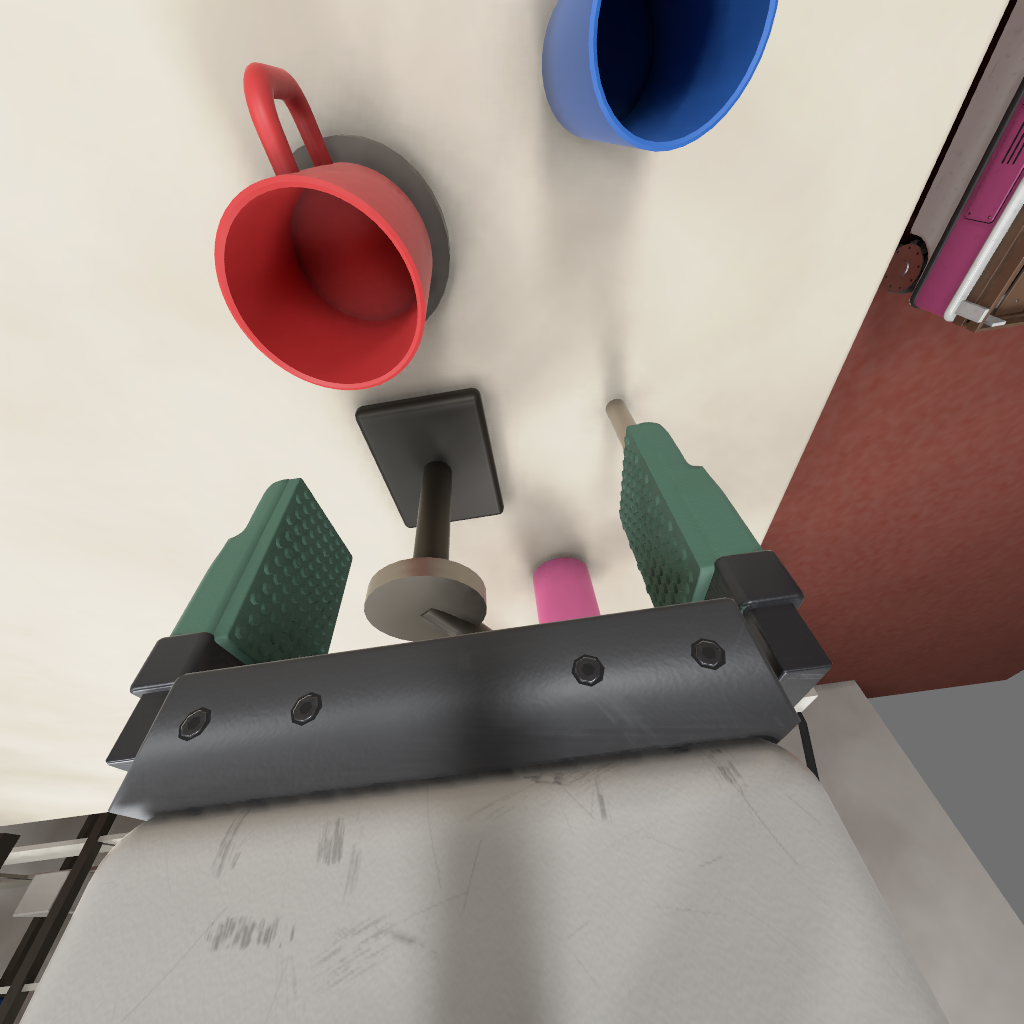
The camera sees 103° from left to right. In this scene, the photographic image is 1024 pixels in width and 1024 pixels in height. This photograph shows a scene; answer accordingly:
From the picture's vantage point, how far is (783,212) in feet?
1.00

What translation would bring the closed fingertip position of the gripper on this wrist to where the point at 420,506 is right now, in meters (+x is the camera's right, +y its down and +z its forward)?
(-0.072, -0.001, 0.243)

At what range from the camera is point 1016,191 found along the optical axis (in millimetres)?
775

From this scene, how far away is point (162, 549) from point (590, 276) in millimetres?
570

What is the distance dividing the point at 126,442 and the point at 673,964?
538 mm

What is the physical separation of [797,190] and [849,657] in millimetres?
3591

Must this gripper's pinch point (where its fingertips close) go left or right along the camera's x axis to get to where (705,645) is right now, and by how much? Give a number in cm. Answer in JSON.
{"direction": "right", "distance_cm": 4.1}

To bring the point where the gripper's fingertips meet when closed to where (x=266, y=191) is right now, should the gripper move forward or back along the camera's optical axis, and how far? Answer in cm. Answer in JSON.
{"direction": "forward", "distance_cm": 4.7}

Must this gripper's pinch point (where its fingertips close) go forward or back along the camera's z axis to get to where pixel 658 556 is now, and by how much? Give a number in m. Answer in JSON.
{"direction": "back", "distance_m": 0.029}

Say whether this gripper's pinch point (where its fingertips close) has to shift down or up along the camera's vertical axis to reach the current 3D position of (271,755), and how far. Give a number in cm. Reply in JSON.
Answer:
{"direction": "down", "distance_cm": 3.9}

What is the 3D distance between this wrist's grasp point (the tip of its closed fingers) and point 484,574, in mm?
465

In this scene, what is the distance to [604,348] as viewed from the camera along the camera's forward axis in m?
0.37

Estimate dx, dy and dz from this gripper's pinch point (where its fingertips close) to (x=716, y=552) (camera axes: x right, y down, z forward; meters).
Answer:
(0.052, 0.012, -0.051)

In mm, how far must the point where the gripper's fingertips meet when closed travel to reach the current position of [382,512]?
382

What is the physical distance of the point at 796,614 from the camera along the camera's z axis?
70mm

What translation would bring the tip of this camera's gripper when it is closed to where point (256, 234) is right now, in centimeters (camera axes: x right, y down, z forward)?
(-12.6, -14.5, 8.9)

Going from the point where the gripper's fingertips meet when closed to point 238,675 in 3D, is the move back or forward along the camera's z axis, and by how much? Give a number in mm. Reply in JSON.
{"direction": "back", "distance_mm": 63}

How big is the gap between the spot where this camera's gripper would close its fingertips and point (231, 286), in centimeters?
18.4

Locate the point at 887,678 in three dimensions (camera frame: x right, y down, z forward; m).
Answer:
(2.974, 1.319, 3.218)

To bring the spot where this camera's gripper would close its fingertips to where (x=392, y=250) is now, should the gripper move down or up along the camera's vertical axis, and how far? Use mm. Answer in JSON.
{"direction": "up", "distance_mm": 176}
